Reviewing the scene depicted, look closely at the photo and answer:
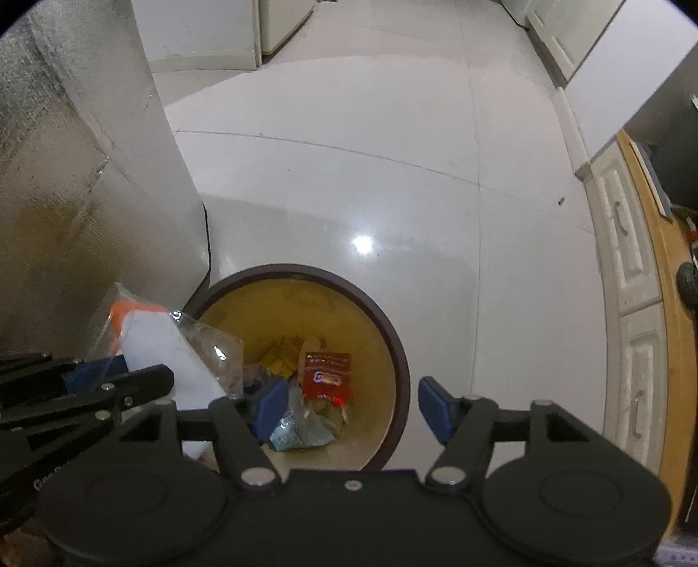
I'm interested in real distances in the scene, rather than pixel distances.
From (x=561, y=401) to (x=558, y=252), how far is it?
365 mm

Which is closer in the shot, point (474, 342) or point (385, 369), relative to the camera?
point (385, 369)

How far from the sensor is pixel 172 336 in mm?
183

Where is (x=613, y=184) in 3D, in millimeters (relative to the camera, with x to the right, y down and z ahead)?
(712, -327, 644)

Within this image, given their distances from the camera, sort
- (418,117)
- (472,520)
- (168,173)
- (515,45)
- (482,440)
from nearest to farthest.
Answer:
(472,520), (482,440), (168,173), (418,117), (515,45)

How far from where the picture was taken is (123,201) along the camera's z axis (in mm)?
289

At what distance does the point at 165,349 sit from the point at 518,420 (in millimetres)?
189

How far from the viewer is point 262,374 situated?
0.47 meters

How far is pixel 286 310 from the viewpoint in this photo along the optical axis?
1.330ft

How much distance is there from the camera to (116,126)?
23.3 centimetres

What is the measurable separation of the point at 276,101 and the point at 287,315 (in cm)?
65.3

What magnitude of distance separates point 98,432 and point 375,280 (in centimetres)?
55.2

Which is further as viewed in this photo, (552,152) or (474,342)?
(552,152)

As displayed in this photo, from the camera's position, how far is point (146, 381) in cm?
13.7

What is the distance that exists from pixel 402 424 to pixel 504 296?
454mm

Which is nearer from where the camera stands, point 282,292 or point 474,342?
point 282,292

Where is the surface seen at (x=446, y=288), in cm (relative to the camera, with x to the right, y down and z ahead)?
(17.7, -2.7, 62.5)

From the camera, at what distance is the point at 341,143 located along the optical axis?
70.9cm

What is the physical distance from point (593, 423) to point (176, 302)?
91.8cm

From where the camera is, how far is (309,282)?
34.2 cm

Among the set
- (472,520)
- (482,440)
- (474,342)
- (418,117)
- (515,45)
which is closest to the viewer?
(472,520)

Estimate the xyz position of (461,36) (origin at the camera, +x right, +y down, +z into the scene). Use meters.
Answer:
(0.460, -1.168, 1.011)

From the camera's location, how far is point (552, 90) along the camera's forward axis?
0.98 m
